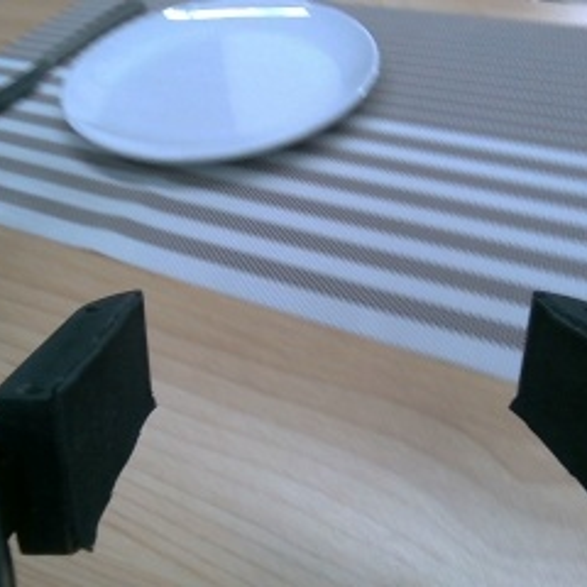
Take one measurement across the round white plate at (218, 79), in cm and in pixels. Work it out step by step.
True size ≈ 19.7 cm
Edges: (61, 95), (378, 66)
Size in pixels = sqrt((378 - 61)^2 + (95 - 66)^2) = 318 px
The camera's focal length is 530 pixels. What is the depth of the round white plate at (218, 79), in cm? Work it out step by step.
Distance from the camera = focal length * true size / size in pixels = 530 * 19.7 / 318 = 32.8 cm
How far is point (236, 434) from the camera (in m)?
0.196
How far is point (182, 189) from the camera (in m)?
0.288
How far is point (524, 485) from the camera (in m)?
0.175
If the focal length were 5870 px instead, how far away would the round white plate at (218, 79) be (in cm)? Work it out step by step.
Distance from the camera = focal length * true size / size in pixels = 5870 * 19.7 / 318 = 363.6 cm
